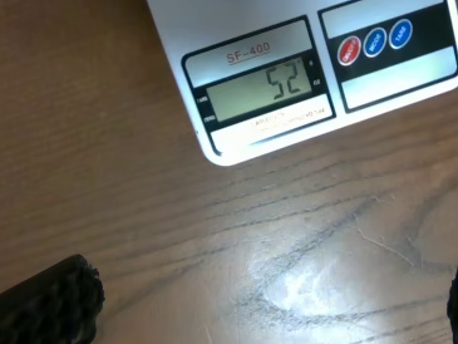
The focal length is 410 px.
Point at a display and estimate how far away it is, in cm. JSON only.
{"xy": [277, 83], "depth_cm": 21.1}
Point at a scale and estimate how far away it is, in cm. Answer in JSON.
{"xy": [305, 10], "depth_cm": 20.5}
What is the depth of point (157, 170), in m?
0.23
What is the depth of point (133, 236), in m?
0.23
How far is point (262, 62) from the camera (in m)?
0.21
